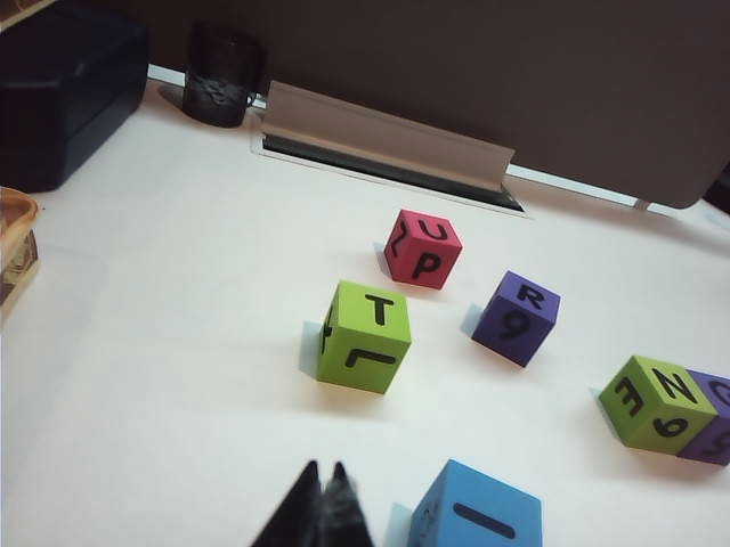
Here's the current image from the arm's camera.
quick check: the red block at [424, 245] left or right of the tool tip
Right
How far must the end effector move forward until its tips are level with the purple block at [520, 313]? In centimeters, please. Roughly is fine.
~29 centimeters
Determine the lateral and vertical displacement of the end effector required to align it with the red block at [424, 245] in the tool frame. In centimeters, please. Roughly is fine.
Right 5 centimeters; down 12 centimeters
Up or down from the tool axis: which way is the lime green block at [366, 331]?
Down
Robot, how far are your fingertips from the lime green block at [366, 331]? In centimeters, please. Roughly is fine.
~23 centimeters
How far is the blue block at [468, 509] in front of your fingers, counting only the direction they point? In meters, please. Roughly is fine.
~0.10 meters
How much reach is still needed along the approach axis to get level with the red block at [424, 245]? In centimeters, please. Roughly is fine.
~35 centimeters
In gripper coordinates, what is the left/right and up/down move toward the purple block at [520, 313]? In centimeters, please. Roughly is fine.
Right 12 centimeters; down 15 centimeters
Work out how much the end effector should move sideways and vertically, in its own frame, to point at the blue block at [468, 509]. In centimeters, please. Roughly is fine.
Right 5 centimeters; down 14 centimeters
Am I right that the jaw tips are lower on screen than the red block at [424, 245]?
Yes
